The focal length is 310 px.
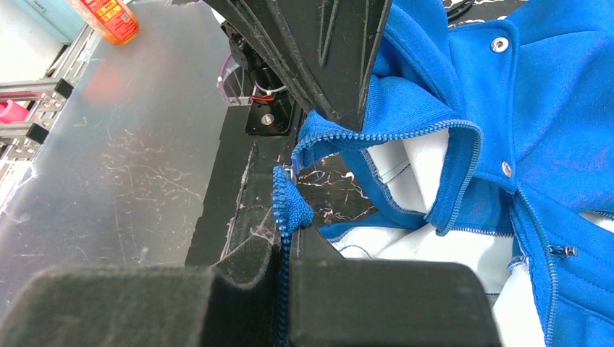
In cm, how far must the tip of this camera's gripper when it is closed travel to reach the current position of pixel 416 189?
16.7

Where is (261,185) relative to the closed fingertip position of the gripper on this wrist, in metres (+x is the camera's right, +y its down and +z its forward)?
(-0.056, -0.005, 0.284)

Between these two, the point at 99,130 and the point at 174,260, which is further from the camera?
the point at 99,130

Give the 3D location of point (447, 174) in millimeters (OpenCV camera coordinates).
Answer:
(82, -1, 183)

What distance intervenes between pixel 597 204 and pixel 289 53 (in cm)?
30.6

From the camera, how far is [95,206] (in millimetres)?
485

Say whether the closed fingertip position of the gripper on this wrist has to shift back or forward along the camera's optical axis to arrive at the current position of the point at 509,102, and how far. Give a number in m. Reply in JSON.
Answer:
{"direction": "forward", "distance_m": 0.090}

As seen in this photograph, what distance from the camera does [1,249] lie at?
0.492 meters

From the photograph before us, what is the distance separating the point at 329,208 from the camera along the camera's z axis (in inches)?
15.50

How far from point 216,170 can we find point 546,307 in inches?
15.79

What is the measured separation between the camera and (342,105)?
0.446 feet

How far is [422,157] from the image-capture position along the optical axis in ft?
0.611

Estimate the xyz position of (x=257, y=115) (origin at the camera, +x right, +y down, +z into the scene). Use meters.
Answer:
(-0.077, -0.094, 0.482)

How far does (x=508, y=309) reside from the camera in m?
0.252

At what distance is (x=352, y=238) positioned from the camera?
35.0 centimetres

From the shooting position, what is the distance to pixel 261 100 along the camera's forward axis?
0.490 meters

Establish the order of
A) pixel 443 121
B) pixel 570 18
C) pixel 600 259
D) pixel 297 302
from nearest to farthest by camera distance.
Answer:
pixel 297 302 → pixel 443 121 → pixel 600 259 → pixel 570 18

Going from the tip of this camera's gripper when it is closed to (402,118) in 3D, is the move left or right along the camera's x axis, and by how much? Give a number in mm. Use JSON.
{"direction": "right", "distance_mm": 50}

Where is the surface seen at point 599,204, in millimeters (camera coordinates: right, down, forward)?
(253, 25, 269)

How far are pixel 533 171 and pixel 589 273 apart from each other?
92 mm

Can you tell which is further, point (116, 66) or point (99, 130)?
point (116, 66)

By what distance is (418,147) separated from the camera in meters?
0.184

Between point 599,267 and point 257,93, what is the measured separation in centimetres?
45.4

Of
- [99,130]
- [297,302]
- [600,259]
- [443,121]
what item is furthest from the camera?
[99,130]

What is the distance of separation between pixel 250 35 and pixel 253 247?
0.298 ft

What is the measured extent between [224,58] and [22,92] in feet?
1.435
